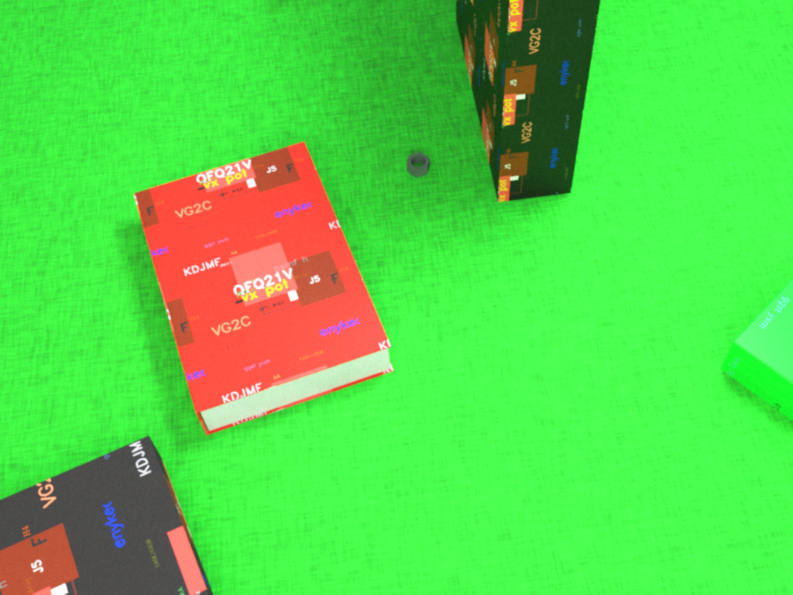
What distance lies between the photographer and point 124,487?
59.8 centimetres

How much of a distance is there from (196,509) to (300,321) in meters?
0.135

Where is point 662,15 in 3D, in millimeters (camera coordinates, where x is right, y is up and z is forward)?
(222, 235, 844)

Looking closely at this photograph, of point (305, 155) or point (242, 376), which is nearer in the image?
point (242, 376)

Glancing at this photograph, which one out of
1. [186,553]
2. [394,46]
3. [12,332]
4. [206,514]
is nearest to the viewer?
[186,553]

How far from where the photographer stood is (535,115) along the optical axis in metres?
0.670

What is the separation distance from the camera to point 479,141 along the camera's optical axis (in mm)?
778

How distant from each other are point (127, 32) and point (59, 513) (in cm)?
44.6

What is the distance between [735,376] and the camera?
65.2 cm

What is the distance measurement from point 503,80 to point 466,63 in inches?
7.16

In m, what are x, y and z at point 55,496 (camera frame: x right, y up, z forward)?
(-0.202, -0.117, 0.598)

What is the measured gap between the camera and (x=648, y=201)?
29.06 inches

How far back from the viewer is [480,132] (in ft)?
2.568

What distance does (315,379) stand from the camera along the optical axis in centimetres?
64.7

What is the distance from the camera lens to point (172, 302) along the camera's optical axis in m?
0.670

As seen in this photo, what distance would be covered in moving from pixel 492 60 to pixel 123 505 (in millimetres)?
370

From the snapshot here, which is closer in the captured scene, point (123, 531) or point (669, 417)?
point (123, 531)
